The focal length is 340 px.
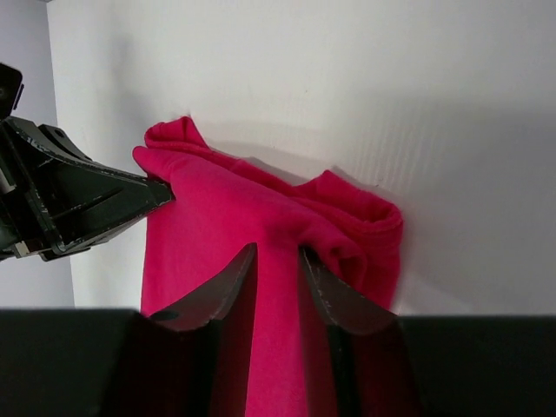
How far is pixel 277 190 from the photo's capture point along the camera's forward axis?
0.595 ft

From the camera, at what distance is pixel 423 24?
0.128 m

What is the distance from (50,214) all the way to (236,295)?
0.200 meters

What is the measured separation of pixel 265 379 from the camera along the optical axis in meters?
0.177

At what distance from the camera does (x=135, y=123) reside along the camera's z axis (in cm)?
34.2

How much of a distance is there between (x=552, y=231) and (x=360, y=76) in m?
0.094

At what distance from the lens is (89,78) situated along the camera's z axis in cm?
42.7

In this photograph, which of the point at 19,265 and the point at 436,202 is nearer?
the point at 436,202

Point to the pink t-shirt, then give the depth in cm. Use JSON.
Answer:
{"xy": [217, 217], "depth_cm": 19.4}

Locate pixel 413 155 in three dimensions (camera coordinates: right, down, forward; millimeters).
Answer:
(54, -20, 135)

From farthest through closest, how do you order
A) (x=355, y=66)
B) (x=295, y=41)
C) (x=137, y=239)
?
(x=137, y=239) > (x=295, y=41) > (x=355, y=66)

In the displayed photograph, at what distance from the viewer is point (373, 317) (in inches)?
2.74

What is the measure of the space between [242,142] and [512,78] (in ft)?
0.482

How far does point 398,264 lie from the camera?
14.0 cm

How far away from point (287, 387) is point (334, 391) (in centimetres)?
12.0

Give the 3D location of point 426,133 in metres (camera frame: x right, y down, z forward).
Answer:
(0.057, -0.028, 0.130)

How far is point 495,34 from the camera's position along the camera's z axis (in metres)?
0.110

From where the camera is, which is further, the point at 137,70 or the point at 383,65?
the point at 137,70
